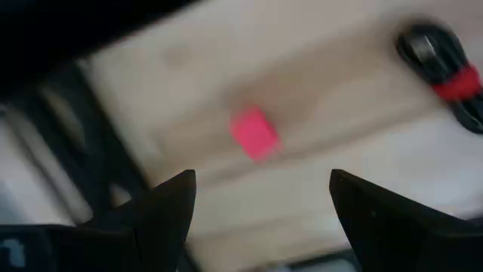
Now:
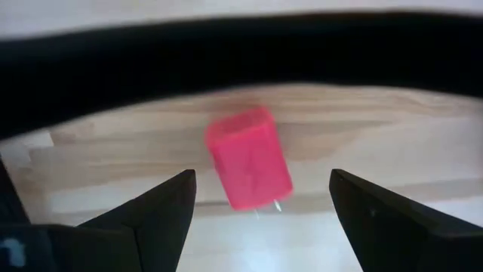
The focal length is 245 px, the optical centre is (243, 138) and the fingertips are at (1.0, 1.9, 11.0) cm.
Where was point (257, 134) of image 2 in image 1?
[255, 123]
